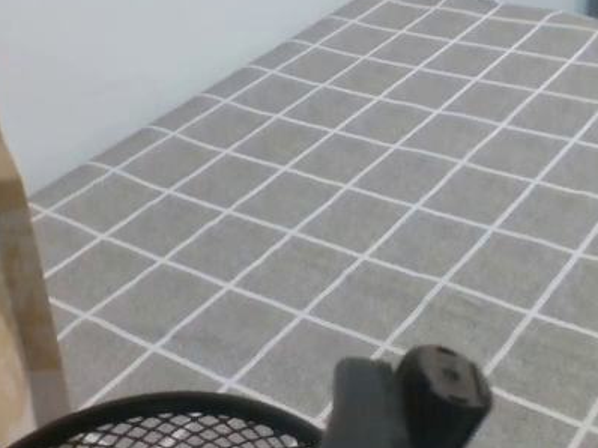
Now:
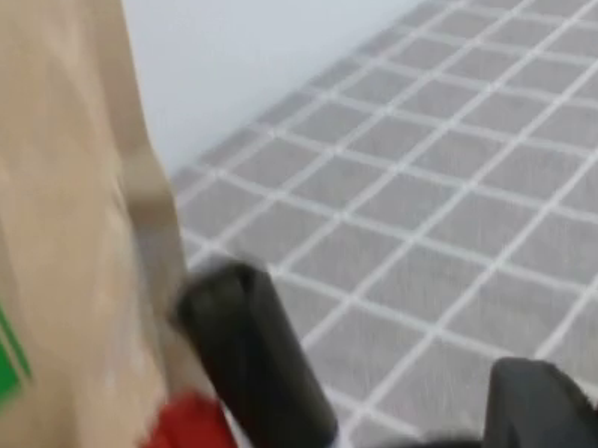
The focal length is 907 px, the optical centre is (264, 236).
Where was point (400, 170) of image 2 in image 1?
[286, 172]
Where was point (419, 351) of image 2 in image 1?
[285, 333]
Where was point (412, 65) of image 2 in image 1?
[306, 77]
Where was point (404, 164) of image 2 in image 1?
[290, 166]
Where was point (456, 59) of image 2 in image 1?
[347, 73]
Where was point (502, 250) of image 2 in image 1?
[370, 245]
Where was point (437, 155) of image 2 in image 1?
[321, 159]
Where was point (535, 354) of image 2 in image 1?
[389, 336]
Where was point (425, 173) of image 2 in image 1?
[309, 175]
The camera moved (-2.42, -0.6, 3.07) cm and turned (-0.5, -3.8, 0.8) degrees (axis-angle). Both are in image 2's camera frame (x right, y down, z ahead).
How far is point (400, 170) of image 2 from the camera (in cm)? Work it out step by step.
In image 1: (286, 172)
Lens distortion: small
Without the rotation = (286, 172) rotated by (0.5, 3.8, -0.8) degrees = (345, 163)
Disparity in x = 345 - 400 = -55 px
Pixels from centre = 345 - 264 = 81 px
Depth = (focal length * move right - pixels from centre * move ahead) / disparity = (907 * (-2.42) - 81 * 3.07) / (-55) = (-2194.94 - 248.67) / (-55) = -2443.61 / (-55) = 44.4 cm
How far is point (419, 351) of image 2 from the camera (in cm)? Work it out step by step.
In image 1: (285, 333)
Lens distortion: small
Without the rotation = (285, 333) rotated by (0.5, 3.8, -0.8) degrees = (347, 325)
Disparity in x = 347 - 419 = -72 px
Pixels from centre = 347 - 264 = 83 px
Depth = (focal length * move right - pixels from centre * move ahead) / disparity = (907 * (-2.42) - 83 * 3.07) / (-72) = (-2194.94 - 254.81) / (-72) = -2449.75 / (-72) = 34.0 cm
